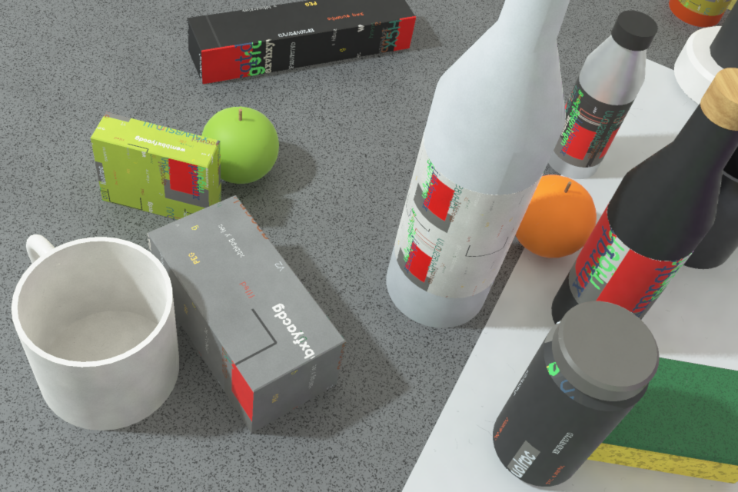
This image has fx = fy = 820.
measured depth of the box @ (x=155, y=167) ... 578 mm.
estimated width of the box @ (x=155, y=167) ... 91 mm.
